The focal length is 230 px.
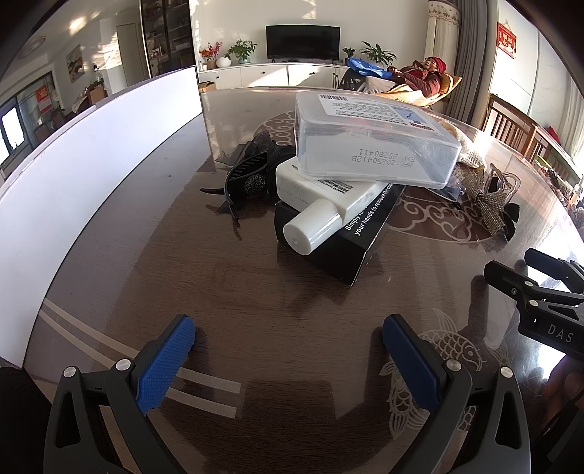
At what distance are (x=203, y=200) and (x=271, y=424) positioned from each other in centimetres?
17.2

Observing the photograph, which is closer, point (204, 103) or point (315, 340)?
point (315, 340)

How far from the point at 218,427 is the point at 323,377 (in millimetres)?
59

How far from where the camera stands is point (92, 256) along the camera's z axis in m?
0.146

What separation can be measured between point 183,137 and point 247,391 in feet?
1.071

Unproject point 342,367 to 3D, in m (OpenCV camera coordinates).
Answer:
(0.029, 0.058, 0.101)

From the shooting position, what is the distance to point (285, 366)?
102mm

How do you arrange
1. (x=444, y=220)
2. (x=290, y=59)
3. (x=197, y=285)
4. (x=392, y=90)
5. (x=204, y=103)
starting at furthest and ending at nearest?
(x=290, y=59) > (x=392, y=90) > (x=204, y=103) > (x=444, y=220) > (x=197, y=285)

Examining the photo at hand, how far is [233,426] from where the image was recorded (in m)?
0.083

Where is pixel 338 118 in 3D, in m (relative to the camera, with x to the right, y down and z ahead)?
(0.023, -0.059, 0.084)

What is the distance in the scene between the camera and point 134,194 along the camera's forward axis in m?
0.195

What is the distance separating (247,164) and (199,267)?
0.091m

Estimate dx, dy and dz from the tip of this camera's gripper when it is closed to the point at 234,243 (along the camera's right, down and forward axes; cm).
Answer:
(-3.5, -4.1, 2.0)

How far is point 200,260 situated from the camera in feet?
0.468

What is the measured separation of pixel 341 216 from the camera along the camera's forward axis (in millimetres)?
99

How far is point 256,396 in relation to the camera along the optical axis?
9.3 cm

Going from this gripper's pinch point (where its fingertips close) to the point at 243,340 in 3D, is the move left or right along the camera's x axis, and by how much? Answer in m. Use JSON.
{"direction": "left", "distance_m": 0.023}

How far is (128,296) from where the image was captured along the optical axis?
125 millimetres

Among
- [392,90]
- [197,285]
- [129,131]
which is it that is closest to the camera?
[197,285]

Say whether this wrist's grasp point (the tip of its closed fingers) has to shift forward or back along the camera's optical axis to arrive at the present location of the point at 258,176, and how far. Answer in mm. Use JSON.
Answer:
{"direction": "forward", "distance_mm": 33}

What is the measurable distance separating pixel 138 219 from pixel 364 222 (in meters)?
0.185

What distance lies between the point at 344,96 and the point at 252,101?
355mm

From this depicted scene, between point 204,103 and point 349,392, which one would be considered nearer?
point 349,392

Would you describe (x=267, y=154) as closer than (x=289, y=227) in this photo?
No

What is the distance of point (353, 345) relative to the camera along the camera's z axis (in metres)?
0.108

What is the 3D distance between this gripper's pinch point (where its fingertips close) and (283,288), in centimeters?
1.4

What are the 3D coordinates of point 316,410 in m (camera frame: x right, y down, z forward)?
(0.014, 0.076, 0.088)
